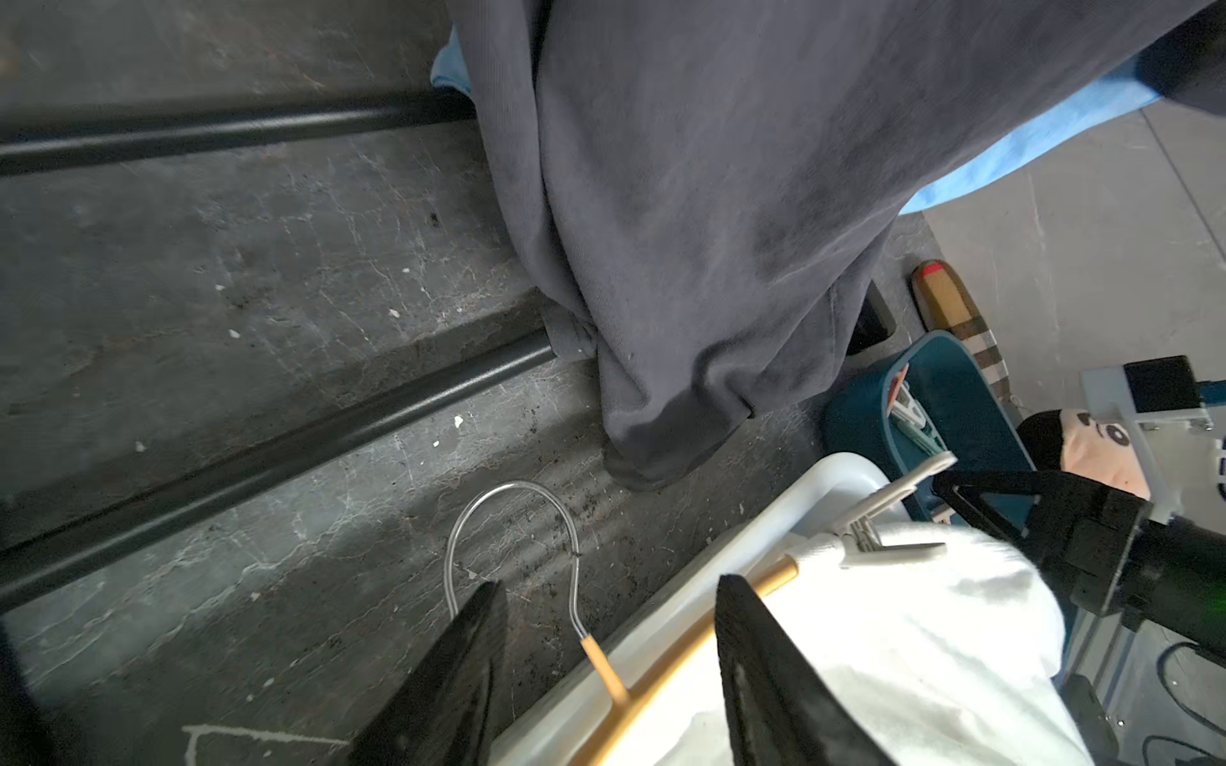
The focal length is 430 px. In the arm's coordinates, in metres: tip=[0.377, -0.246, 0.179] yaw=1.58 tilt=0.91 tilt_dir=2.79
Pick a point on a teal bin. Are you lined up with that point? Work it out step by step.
Teal bin: at (947, 384)
Spot straight below the gripper: (490, 570)
Offset right in the picture: about 0.400 m
Offset up in the picture: about 0.139 m
Picture right, in the arm's axes = (cos(yaw), sin(yaw)) = (cos(1.58), sin(1.58)) = (-0.009, 1.000)
Picture up, in the arm's axes = (-sin(yaw), cos(yaw)) = (-1.000, -0.009)
Move = offset right * picture right + offset up * picture up = 0.400 * (-0.009, 1.000) + 0.139 * (-1.000, -0.009) = (-0.143, 0.399) m
Target = tip + move = (0.377, -0.246) + (-0.143, 0.399) = (0.234, 0.153) m
Distance to move = sqrt((-0.143)^2 + 0.399^2) = 0.424 m
Lined up (within 0.02 m)? 0.424 >= 0.02, so no
